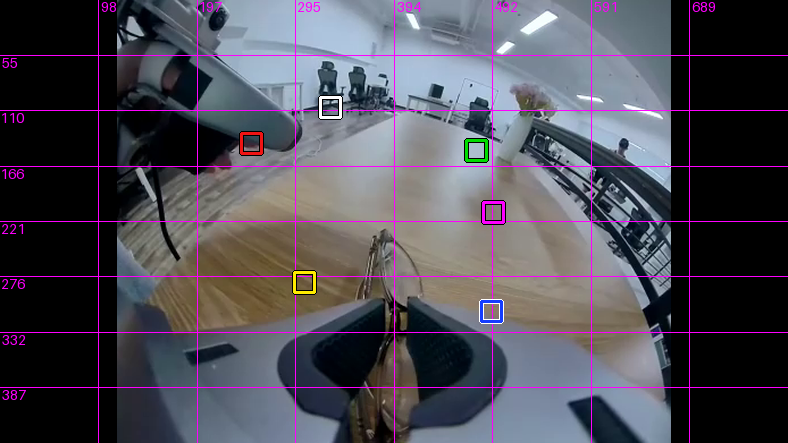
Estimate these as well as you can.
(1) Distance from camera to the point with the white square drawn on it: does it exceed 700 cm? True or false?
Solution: False.
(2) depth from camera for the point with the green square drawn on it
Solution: 53.7 cm.
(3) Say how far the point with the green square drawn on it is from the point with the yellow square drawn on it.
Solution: 62.5 cm.
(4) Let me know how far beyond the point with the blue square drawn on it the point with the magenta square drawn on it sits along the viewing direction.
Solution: 12.3 cm.
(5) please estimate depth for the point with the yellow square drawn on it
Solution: 12.1 cm.
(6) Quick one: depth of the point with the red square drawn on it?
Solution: 7.7 cm.
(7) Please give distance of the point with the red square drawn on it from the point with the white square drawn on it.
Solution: 501.2 cm.
